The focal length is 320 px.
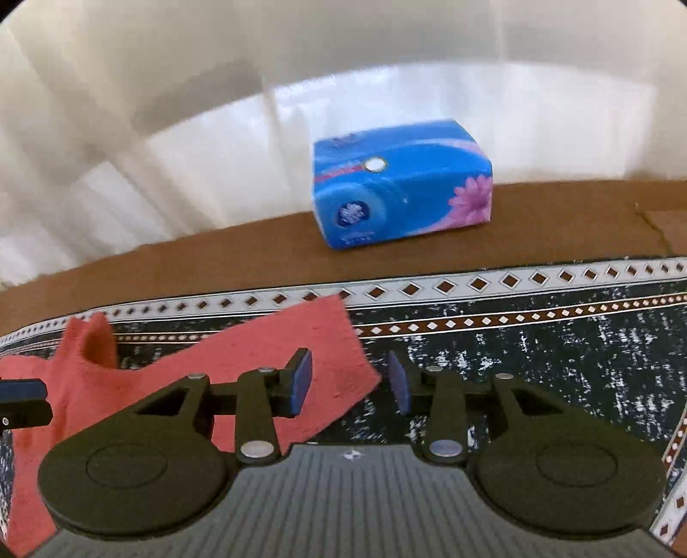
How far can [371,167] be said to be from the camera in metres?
0.210

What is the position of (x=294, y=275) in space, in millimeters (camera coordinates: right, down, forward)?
(-44, -6, 240)

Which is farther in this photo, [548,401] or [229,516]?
[548,401]

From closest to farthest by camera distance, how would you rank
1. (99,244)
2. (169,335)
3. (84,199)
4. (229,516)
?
(229,516) < (169,335) < (84,199) < (99,244)

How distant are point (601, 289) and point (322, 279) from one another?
0.672 ft

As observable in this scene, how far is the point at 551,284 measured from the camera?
188 millimetres

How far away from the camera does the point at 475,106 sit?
23.4 cm

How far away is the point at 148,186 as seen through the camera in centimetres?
27.0

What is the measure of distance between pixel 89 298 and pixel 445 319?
38.8 cm

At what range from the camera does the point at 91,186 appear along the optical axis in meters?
0.260

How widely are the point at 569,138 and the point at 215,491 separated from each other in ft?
1.188

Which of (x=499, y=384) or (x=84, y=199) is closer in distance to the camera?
(x=499, y=384)

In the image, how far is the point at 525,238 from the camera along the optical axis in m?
0.220

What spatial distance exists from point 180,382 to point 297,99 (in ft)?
0.775

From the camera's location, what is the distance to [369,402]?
16.8 centimetres

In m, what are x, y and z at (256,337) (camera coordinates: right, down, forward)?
(-0.063, 0.036, 0.202)

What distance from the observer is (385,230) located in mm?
231

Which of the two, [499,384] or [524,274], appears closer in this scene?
[499,384]

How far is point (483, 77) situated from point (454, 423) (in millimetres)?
264

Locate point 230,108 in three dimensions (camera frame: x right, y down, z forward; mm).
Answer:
(-106, -150, 233)

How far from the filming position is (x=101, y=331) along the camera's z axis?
7.75 inches

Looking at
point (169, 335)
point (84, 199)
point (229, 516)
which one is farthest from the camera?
point (84, 199)

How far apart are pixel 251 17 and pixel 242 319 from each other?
231mm
